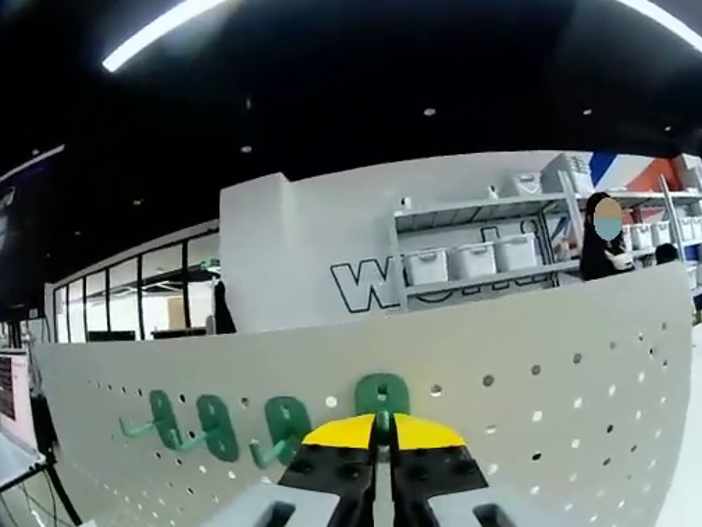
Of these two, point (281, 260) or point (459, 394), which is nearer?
point (459, 394)

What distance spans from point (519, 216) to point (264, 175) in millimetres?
2526

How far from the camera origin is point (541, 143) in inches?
96.73

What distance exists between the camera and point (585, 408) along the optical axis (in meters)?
0.107

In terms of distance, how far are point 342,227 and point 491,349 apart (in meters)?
2.654

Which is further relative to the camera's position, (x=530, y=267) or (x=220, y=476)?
(x=530, y=267)

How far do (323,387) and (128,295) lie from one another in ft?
17.705

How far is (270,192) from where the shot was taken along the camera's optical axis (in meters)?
2.795

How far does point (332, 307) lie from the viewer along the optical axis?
8.670 ft

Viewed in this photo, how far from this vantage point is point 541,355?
118mm

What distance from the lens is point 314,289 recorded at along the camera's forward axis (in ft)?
8.825

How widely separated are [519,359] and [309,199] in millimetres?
2869

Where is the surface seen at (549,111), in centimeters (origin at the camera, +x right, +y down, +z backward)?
(179.6, -146.0, -201.2)

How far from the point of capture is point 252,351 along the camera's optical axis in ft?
0.480

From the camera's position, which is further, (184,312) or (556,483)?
(184,312)

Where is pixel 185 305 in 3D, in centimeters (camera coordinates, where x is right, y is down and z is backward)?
(-227.0, 53.3, -353.6)

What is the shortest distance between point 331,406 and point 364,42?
6.732 ft

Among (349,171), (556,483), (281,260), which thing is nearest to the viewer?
(556,483)

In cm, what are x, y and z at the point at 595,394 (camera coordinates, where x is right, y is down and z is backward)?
(13.1, 7.1, -10.7)

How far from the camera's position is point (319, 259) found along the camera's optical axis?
107.58 inches

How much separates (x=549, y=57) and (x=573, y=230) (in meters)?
1.445

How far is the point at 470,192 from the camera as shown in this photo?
258.8 cm

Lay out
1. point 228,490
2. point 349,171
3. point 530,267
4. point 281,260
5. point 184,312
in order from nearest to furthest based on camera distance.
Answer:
1. point 228,490
2. point 530,267
3. point 281,260
4. point 349,171
5. point 184,312
